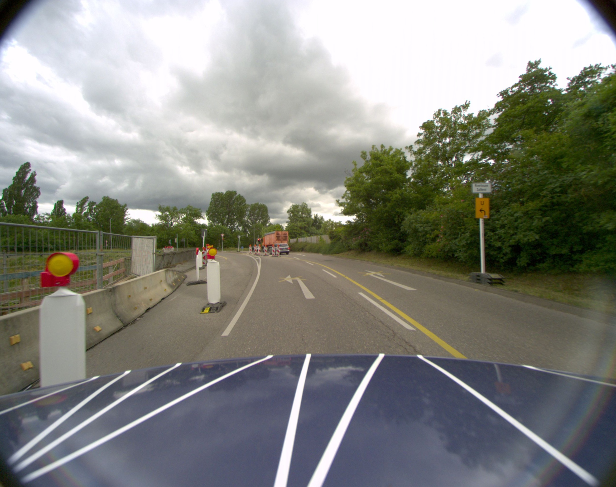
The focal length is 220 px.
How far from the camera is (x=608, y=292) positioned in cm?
504

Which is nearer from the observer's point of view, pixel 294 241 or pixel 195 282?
pixel 195 282

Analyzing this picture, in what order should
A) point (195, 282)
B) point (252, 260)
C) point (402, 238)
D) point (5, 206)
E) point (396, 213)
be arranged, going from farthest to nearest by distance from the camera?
point (5, 206), point (252, 260), point (402, 238), point (396, 213), point (195, 282)

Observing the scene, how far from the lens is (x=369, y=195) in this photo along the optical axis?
15.9 metres

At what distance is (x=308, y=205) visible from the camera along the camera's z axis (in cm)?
6453

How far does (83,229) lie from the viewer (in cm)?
5188

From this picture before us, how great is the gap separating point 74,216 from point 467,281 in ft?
248

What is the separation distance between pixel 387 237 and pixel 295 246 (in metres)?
24.8

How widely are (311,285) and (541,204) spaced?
7.54 meters

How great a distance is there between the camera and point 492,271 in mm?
8352

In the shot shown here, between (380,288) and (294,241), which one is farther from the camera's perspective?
(294,241)

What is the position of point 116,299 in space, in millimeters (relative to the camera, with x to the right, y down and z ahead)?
(-4056, 1134, 4542)

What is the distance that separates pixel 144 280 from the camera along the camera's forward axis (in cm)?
606

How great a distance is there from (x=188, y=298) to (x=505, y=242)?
10.3m

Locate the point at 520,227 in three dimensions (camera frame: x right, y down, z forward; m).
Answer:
(6.05, -0.52, 6.19)

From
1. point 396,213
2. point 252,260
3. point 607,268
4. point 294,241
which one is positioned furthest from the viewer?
point 294,241

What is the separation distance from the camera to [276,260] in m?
21.6

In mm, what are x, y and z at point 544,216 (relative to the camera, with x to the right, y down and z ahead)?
(7523, -921, 6906)

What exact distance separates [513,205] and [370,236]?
11.5 metres

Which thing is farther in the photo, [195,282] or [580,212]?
[195,282]

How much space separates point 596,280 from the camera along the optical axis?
5548mm

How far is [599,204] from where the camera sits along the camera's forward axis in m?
5.58

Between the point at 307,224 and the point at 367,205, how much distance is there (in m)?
47.9
